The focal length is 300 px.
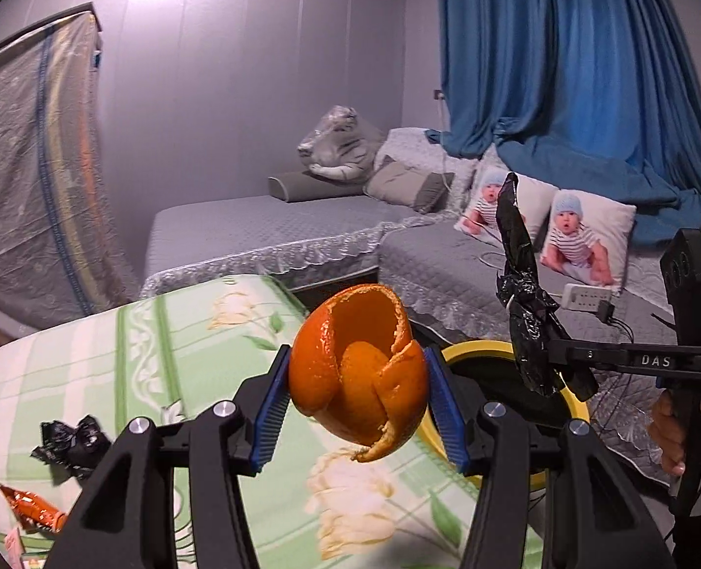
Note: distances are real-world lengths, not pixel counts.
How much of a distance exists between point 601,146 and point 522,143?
18.36 inches

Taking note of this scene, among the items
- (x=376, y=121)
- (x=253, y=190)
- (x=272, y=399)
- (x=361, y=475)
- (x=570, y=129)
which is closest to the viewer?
(x=272, y=399)

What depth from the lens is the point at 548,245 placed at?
1.061 m

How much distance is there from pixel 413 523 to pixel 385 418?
0.639 feet

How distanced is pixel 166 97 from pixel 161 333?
1644 millimetres

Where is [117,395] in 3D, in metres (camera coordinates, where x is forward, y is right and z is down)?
(0.295, -0.314, 0.151)

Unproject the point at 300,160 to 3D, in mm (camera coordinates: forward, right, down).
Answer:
(1959, -356, -863)

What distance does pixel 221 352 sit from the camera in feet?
1.266

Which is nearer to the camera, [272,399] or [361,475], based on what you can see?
[272,399]

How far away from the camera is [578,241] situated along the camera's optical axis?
94.1 centimetres

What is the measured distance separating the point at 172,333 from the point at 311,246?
0.777 meters

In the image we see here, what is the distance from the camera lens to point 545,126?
1240mm

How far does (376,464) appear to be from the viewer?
25.3cm

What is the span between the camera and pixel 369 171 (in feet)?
6.566

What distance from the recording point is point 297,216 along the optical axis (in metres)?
1.483

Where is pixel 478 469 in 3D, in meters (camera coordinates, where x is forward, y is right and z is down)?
(0.061, 0.032, 0.048)

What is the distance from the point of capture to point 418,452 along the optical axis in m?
0.271

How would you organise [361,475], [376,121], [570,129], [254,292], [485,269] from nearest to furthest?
[361,475]
[254,292]
[485,269]
[570,129]
[376,121]

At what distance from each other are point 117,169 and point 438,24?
2487 mm

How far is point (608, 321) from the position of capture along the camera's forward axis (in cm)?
65.8

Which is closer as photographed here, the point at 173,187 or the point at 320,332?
the point at 320,332

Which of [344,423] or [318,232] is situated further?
[318,232]

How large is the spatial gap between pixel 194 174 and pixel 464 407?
1952 millimetres
